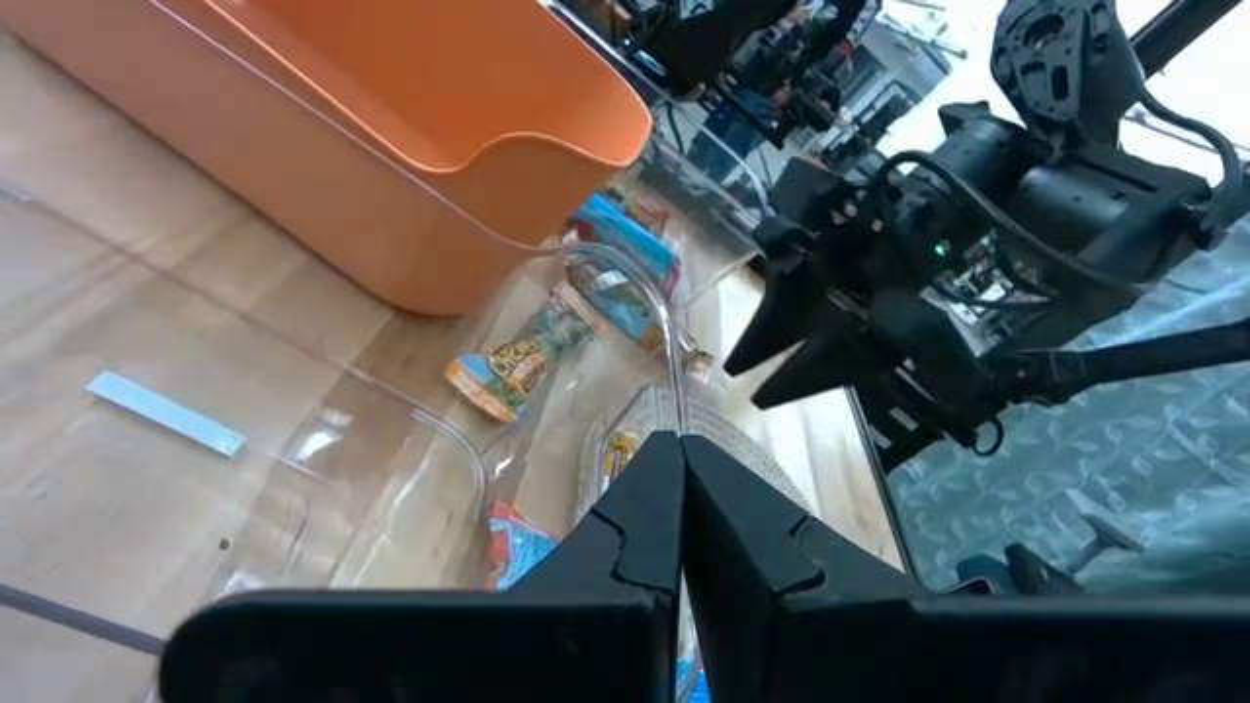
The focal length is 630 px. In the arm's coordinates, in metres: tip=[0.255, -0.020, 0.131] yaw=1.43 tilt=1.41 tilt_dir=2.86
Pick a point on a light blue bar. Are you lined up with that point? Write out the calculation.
Light blue bar: at (110, 387)
Going straight down, the gripper lands: below the image
Gap right in the image: about -0.110 m
Gap up in the image: about 0.071 m
Image right, in the arm's axes = (cos(yaw), sin(yaw)) = (cos(1.43), sin(1.43)) = (0.140, 0.990)
Image up, in the arm's axes = (-sin(yaw), cos(yaw)) = (-0.990, 0.140)
Move = gap right * image right + gap up * image up = -0.110 * (0.140, 0.990) + 0.071 * (-0.990, 0.140) = (-0.086, -0.099) m
Goal = tip + move = (0.255, -0.020) + (-0.086, -0.099) = (0.169, -0.119) m
Length of the move = sqrt((-0.086)^2 + (-0.099)^2) = 0.131 m
Lined up (within 0.02 m)? 0.131 >= 0.02, so no
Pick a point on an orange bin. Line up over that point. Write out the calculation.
Orange bin: at (444, 88)
Going straight down, the gripper lands: below the image
Gap right in the image: about -0.103 m
Gap up in the image: about 0.336 m
Image right, in the arm's axes = (cos(yaw), sin(yaw)) = (cos(1.43), sin(1.43)) = (0.140, 0.990)
Image up, in the arm's axes = (-sin(yaw), cos(yaw)) = (-0.990, 0.140)
Move = gap right * image right + gap up * image up = -0.103 * (0.140, 0.990) + 0.336 * (-0.990, 0.140) = (-0.347, -0.055) m
Goal = tip + move = (0.255, -0.020) + (-0.347, -0.055) = (-0.092, -0.075) m
Length of the move = sqrt((-0.347)^2 + (-0.055)^2) = 0.351 m
Lined up before the move (within 0.02 m)? 0.351 >= 0.02, so no
